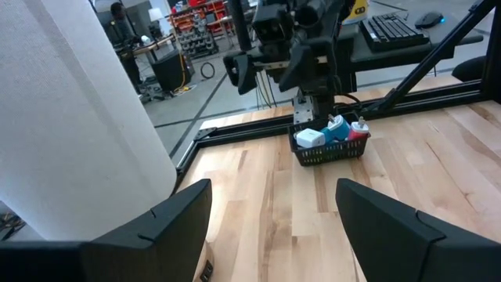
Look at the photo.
The gap from the gripper tips to the white charger block at x=310, y=138 is around 16.2 inches.
